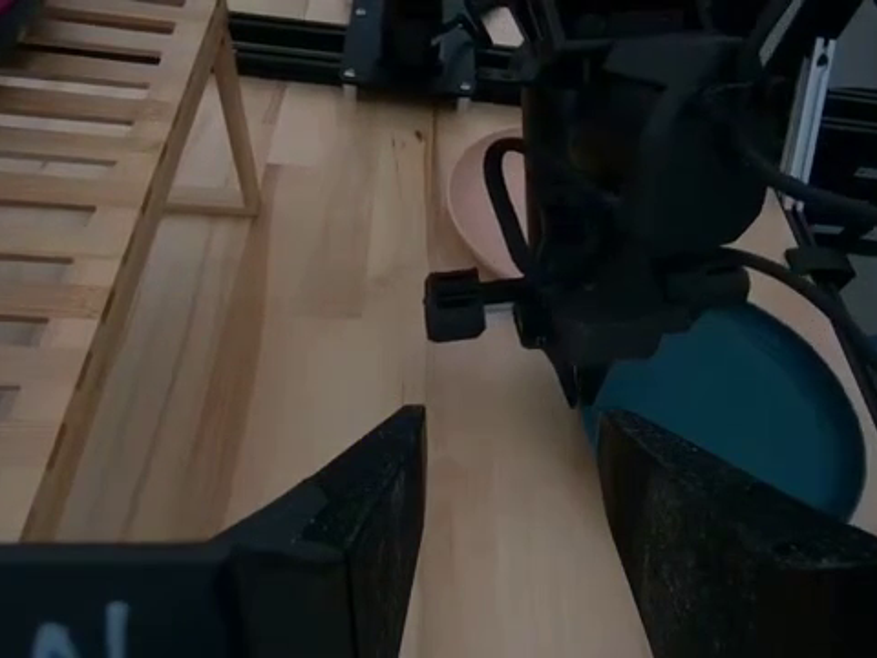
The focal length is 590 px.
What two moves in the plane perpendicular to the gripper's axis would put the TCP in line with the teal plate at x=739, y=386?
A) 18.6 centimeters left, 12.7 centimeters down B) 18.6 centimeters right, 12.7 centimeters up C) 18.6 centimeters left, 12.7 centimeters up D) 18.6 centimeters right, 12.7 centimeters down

D

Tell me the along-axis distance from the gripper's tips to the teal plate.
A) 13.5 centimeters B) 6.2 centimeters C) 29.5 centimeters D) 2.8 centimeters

C

